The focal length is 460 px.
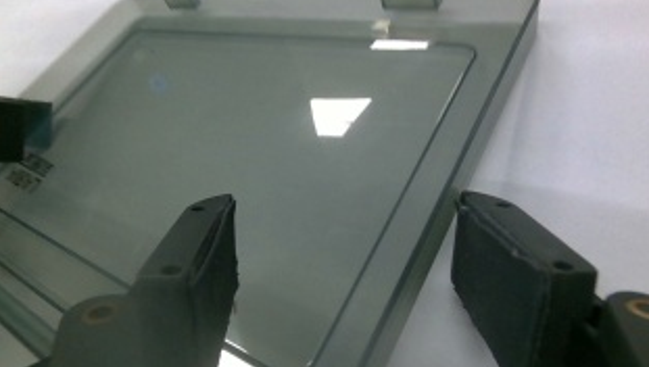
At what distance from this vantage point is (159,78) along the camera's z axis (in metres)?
0.196

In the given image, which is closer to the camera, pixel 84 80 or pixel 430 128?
pixel 430 128

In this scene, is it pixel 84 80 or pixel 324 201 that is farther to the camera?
pixel 84 80

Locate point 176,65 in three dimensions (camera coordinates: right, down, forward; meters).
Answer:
(-0.064, -0.051, 0.196)

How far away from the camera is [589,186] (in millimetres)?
108

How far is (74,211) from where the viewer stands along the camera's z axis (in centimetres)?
17.0

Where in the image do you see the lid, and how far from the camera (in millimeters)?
(282, 128), 145 millimeters

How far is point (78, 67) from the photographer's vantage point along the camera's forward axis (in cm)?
23.4

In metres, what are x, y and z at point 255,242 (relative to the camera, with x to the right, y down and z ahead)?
(-0.018, 0.016, 0.118)

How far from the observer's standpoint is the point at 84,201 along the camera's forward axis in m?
0.170

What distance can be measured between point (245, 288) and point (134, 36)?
173mm

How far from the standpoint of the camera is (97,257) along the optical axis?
150 mm

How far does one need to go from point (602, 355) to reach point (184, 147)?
141 mm

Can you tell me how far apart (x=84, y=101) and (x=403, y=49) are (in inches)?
6.17

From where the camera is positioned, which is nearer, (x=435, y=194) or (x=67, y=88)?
(x=435, y=194)

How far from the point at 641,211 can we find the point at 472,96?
1.87 inches

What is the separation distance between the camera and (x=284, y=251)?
11.0cm

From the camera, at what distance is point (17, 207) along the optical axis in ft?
0.607
